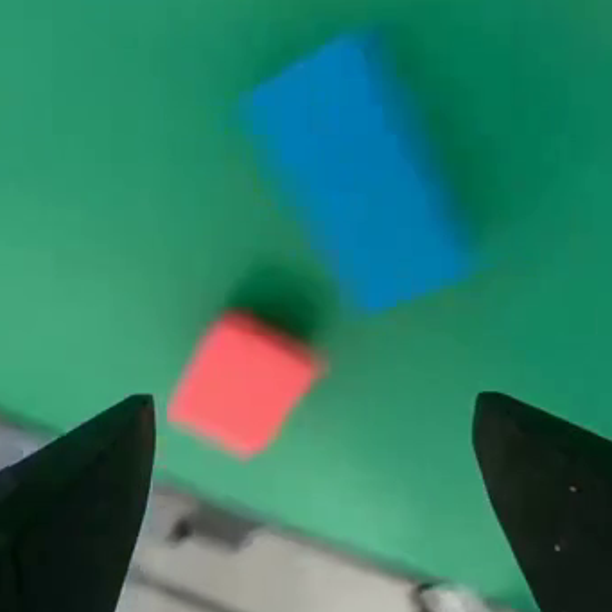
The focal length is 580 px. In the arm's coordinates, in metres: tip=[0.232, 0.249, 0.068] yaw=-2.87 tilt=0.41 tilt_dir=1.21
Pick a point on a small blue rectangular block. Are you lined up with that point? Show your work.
Small blue rectangular block: at (358, 171)
Going straight down, the gripper lands at: (346, 262)
Error right in the picture ≈ 0.000 m
Error up in the picture ≈ 0.024 m
Picture right, in the arm's axes = (cos(yaw), sin(yaw)) = (cos(-2.87), sin(-2.87)) = (-0.963, -0.268)
Picture up, in the arm's axes = (-sin(yaw), cos(yaw)) = (0.268, -0.963)
Move = error right * picture right + error up * picture up = 0.000 * (-0.963, -0.268) + 0.024 * (0.268, -0.963) = (0.006, -0.023) m
Goal = tip + move = (0.232, 0.249) + (0.006, -0.023) = (0.238, 0.226) m
Distance to move = sqrt(0.006^2 + (-0.023)^2) = 0.024 m
Lined up (within 0.02 m)? 0.024 >= 0.02, so no
